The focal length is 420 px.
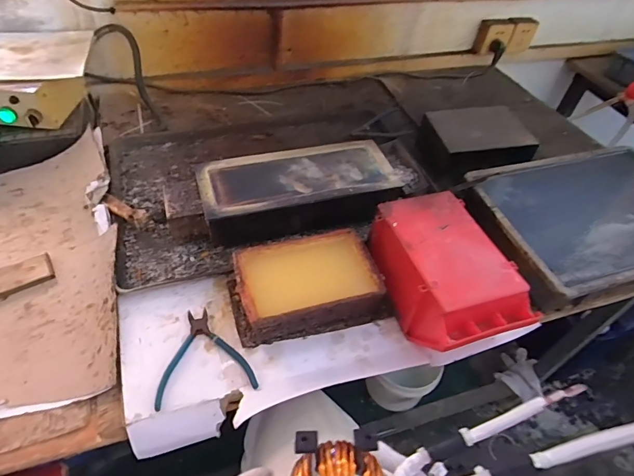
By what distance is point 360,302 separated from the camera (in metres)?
0.594

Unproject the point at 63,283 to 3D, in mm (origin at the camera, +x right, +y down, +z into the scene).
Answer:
(-402, 73, 660)

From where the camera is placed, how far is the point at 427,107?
3.754 ft

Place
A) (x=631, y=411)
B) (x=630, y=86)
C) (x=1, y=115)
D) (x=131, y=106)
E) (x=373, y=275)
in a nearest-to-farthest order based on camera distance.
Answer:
(x=373, y=275) < (x=1, y=115) < (x=131, y=106) < (x=630, y=86) < (x=631, y=411)

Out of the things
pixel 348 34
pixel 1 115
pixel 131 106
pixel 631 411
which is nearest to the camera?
pixel 1 115

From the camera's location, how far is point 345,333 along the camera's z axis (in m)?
0.616

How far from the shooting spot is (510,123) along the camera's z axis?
3.050ft

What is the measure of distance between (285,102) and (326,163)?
1.174ft

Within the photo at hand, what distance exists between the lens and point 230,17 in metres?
0.984

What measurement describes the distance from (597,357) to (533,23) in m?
1.253

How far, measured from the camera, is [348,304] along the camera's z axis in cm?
58.5

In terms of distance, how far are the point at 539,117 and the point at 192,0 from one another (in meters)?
0.936

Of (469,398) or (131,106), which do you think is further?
(469,398)

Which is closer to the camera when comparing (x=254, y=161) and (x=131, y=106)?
(x=254, y=161)

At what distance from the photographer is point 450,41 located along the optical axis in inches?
48.10

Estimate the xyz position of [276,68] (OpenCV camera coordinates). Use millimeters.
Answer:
(-107, -449, 1105)

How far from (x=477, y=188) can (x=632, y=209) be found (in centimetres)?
32.2

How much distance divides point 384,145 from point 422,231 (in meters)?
0.282

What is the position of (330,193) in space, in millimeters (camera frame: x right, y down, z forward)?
(22, -74, 692)

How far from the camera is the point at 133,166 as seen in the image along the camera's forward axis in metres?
0.830

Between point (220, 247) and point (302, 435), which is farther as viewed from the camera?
point (220, 247)

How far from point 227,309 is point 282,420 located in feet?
0.577

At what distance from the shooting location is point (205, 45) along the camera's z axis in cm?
102.3
